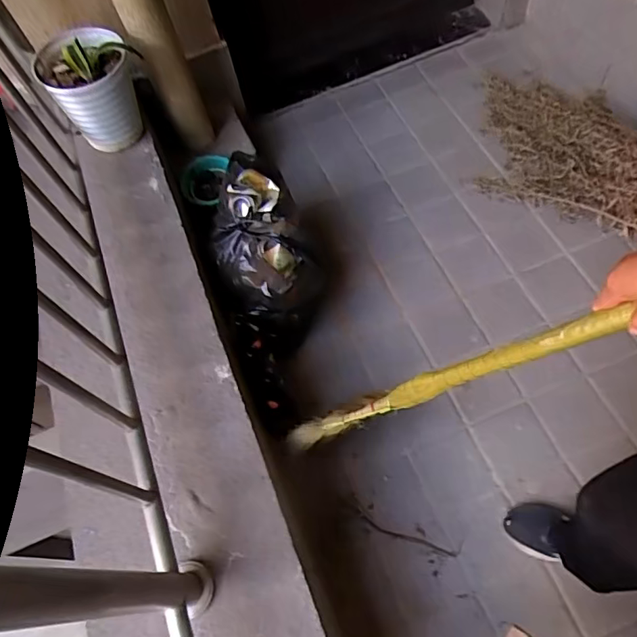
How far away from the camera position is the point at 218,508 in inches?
36.35

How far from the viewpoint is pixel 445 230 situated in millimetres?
1556

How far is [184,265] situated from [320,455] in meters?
0.54

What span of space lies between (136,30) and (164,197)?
15.09 inches

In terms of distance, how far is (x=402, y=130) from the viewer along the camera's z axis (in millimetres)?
1818

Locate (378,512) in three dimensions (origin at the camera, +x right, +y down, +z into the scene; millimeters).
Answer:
(136, 440, 1189)

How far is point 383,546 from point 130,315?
29.48 inches

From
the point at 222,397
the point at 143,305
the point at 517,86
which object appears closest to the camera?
the point at 222,397

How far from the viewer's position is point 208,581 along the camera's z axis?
863 millimetres

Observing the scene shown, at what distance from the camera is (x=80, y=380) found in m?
1.07

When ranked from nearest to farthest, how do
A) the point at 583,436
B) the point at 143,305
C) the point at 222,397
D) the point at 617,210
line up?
the point at 222,397 → the point at 143,305 → the point at 583,436 → the point at 617,210

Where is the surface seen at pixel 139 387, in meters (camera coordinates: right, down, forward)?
(-0.363, 0.141, 1.062)

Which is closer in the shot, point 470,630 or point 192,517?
point 192,517

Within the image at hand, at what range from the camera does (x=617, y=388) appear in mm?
1281

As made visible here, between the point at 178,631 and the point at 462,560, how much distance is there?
2.089 feet

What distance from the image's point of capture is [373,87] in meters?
1.92

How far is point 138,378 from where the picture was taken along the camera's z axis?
3.530 feet

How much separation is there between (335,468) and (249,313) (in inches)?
16.52

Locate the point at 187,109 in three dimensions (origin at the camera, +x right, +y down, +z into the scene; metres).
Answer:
(-0.364, -0.582, 1.457)

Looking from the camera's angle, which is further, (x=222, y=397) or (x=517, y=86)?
(x=517, y=86)

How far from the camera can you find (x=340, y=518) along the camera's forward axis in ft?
3.97

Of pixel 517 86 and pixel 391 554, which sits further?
pixel 517 86

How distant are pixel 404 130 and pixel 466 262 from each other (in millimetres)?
603
